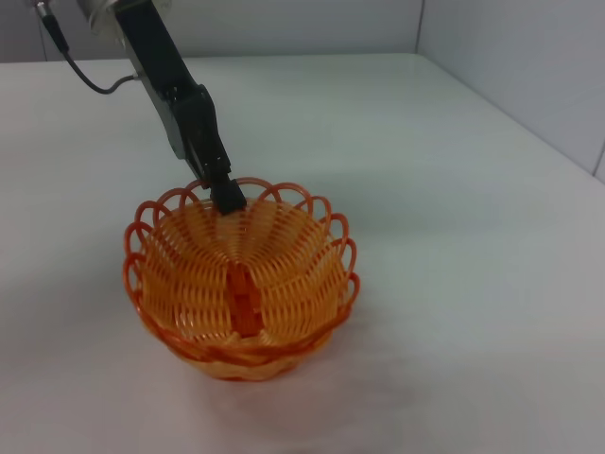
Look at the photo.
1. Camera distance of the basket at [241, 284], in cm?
Around 34.5 cm.
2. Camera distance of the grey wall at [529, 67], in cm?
Around 59.1 cm.
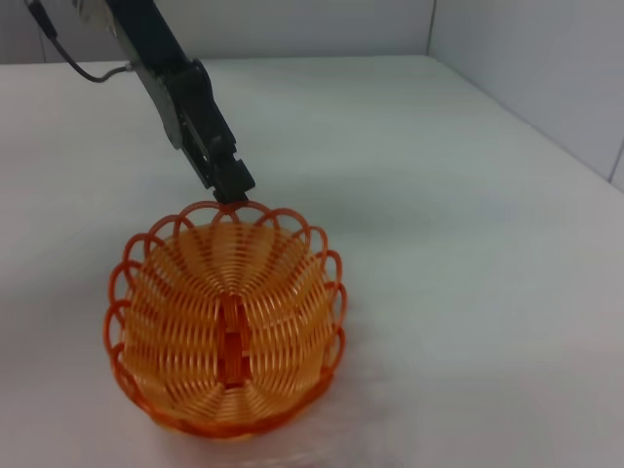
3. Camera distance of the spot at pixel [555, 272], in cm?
Around 40.8 cm.
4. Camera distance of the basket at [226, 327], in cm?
Around 33.3 cm.
